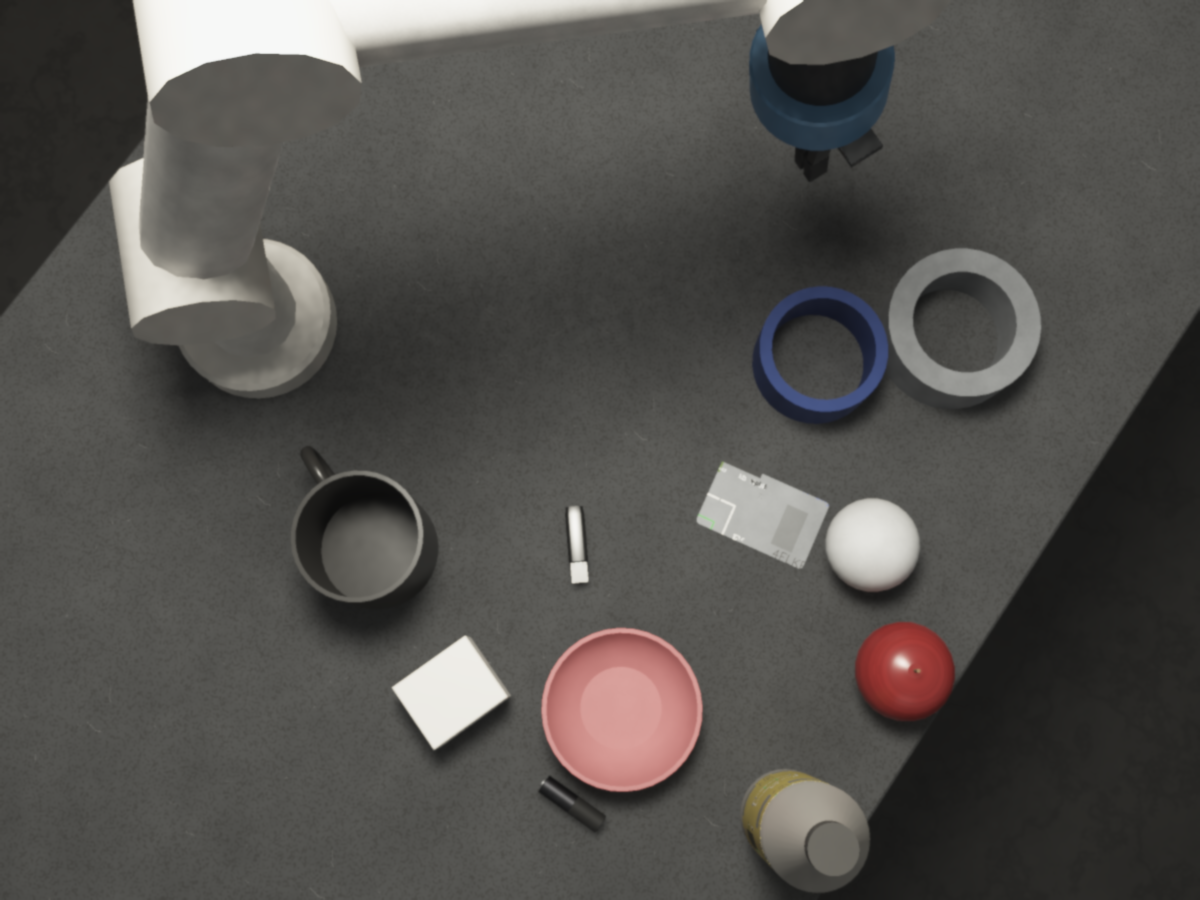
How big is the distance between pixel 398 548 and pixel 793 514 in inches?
11.58

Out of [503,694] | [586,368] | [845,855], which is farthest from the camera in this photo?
[586,368]

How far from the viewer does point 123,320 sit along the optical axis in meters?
1.045

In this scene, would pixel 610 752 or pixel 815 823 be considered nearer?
pixel 815 823

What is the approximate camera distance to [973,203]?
1065 mm

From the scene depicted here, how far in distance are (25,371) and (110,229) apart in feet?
0.413

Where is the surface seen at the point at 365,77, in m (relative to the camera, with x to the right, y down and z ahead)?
(-0.184, -0.293, 1.079)

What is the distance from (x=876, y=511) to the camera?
37.99 inches

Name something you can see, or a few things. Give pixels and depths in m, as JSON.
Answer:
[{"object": "bottle", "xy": [805, 830], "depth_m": 0.819}]

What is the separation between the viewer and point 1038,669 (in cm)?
171.3

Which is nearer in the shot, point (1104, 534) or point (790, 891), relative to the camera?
point (790, 891)

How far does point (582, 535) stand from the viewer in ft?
3.300

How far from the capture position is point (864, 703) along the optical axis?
3.285 feet

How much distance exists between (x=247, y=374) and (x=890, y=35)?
542mm

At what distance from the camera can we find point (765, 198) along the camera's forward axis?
3.493ft

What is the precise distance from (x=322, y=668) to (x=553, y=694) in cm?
17.3

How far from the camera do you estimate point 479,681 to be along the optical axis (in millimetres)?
958

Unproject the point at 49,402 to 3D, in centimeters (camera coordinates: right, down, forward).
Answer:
(-41.5, -3.6, 103.4)
